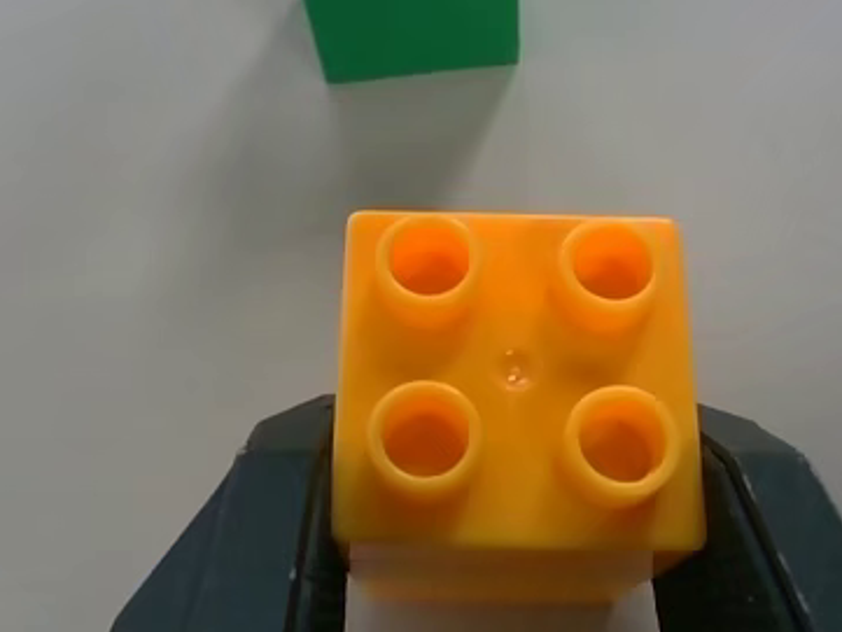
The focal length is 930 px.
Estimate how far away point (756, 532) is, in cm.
7.3
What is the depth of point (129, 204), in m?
0.152
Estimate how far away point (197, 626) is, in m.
0.063
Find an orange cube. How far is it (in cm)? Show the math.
Location: (516, 439)
Edge pixels: (337, 406), (693, 406)
Apparent size = 693 - 337 = 356 px
Real size ≈ 3.1 cm
Depth = focal length * real size / apparent size = 930 * 3.1 / 356 = 8.1 cm
